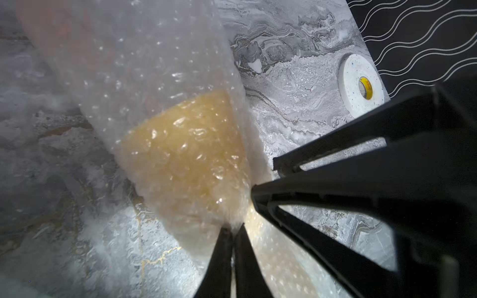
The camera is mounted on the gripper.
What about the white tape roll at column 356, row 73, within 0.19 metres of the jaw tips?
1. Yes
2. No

2.

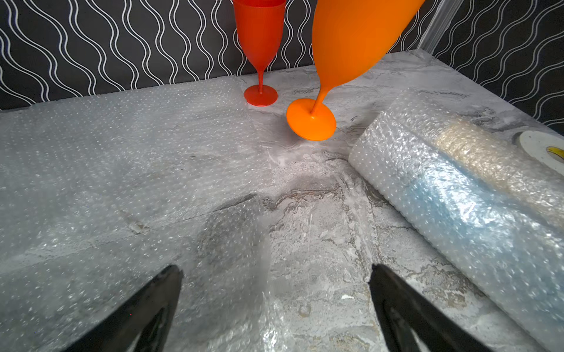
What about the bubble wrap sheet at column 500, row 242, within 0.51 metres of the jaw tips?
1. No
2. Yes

2.

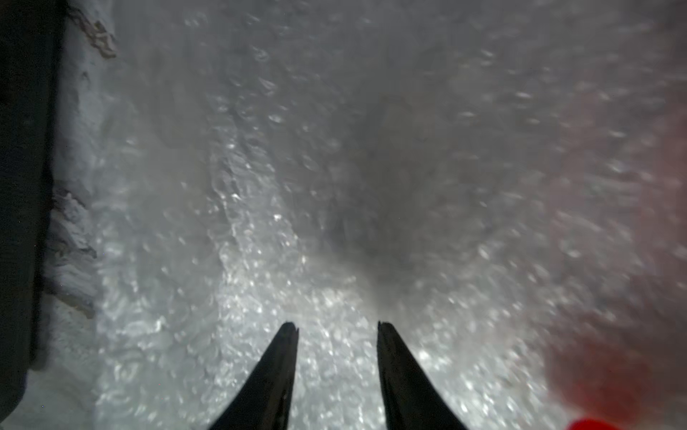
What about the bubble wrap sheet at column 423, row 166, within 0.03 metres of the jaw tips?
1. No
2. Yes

1.

